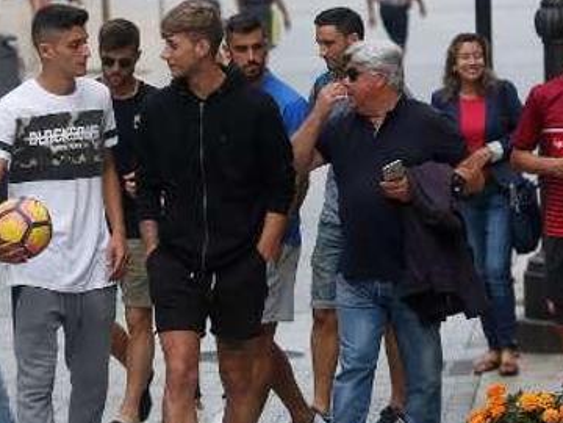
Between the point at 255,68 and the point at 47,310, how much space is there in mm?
1582

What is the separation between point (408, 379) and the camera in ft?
39.7

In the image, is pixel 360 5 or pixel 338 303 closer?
pixel 338 303

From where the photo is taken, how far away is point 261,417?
556 inches

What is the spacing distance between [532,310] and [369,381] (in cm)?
386

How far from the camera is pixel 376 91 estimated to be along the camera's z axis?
1189 centimetres

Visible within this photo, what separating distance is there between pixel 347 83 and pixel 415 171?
0.44 metres

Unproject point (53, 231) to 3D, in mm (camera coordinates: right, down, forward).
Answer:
(-833, 71, 11500)

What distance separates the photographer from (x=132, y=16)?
47.6 meters

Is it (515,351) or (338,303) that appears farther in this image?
(515,351)

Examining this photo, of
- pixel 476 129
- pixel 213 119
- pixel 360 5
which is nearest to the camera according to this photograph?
pixel 213 119

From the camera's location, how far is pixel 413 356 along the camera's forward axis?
12.0 m

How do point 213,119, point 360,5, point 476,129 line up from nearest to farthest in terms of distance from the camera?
point 213,119 < point 476,129 < point 360,5

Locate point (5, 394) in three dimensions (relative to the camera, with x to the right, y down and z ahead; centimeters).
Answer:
(-110, 73, 1253)

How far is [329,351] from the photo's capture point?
515 inches

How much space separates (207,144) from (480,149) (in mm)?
2883

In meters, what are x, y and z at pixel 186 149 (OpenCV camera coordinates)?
(-0.34, -0.22, 11.26)

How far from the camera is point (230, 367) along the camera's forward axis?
37.8 feet

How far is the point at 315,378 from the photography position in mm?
13168

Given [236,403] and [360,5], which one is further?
[360,5]

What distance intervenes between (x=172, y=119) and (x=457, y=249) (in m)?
1.37

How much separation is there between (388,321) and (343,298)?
0.80 feet

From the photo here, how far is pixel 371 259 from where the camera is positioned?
11.9 metres
